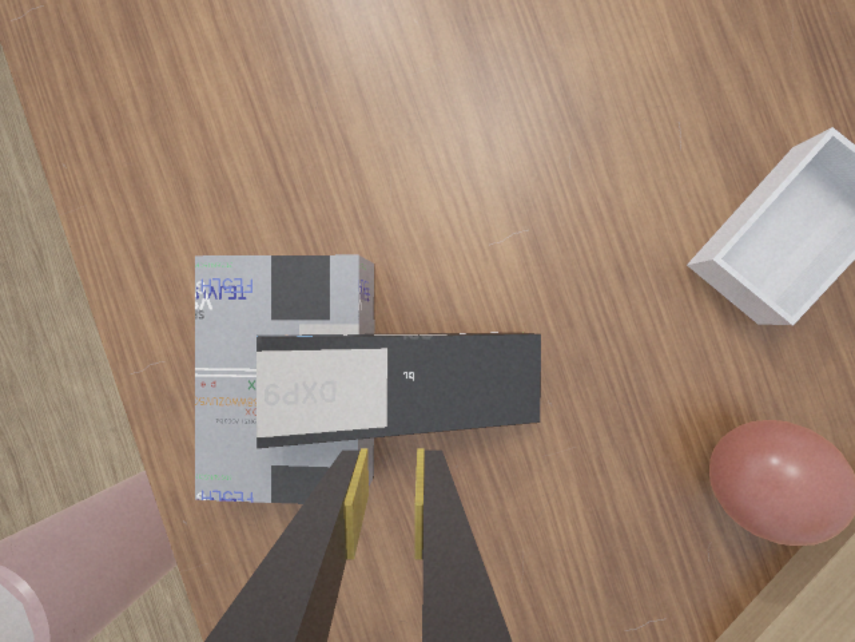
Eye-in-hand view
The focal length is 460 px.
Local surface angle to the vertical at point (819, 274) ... 0°
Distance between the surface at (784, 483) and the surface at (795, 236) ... 5 inches
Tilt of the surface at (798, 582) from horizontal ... 89°
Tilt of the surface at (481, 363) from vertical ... 65°
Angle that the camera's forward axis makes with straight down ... 5°
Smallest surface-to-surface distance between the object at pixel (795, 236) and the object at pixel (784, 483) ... 2 inches
